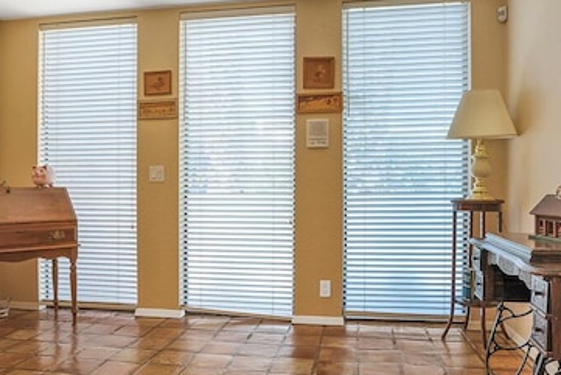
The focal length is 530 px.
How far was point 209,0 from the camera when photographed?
403cm

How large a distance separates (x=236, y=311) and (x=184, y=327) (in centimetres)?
48

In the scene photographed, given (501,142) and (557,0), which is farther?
(501,142)

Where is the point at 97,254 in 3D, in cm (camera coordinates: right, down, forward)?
(-157, 57, 434)

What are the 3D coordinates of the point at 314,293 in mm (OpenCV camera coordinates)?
(245, 803, 4084)

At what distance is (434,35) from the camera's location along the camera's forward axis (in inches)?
158

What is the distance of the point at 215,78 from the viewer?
419 cm

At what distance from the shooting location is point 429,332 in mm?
3902

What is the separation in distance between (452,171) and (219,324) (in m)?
2.08

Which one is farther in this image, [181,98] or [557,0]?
[181,98]

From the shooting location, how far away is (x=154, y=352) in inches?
131

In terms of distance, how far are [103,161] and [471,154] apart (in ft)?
9.50

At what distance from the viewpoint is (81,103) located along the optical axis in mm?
4315

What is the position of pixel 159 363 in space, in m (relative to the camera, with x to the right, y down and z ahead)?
(-0.74, 1.05, 3.13)

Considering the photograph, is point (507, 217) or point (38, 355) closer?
point (38, 355)

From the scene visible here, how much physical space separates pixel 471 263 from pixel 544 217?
88 centimetres

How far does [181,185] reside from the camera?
4.21m

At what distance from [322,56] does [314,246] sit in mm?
1448

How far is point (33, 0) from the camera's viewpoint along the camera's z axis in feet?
12.6

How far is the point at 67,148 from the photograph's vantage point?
14.2 ft

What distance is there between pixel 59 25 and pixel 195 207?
196 cm
